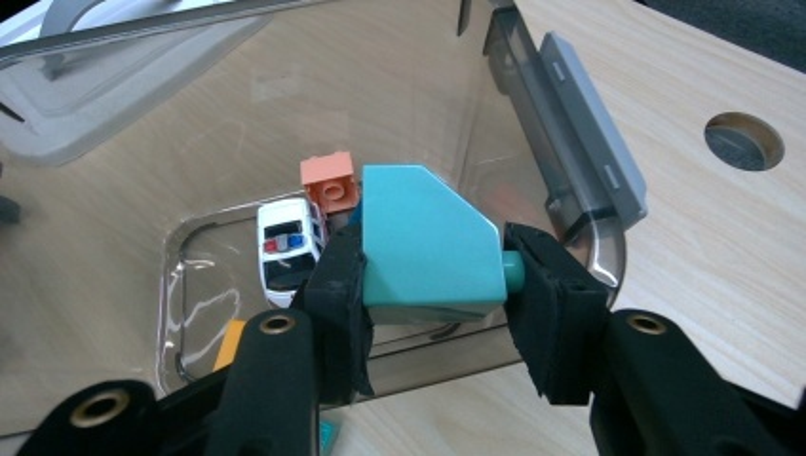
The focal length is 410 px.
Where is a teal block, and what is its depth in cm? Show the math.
Pixel: (434, 280)
Edges: (435, 175), (435, 320)
Size in pixels = 320 − 175 = 145 px
Real size ≈ 3.2 cm
Distance from the camera = focal length × real size ÷ size in pixels = 410 × 3.2 ÷ 145 = 9.0 cm
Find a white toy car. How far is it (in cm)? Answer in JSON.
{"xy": [291, 230], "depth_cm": 22.4}
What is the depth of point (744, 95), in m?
0.300
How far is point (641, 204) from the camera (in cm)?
14.0
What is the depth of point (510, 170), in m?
0.182
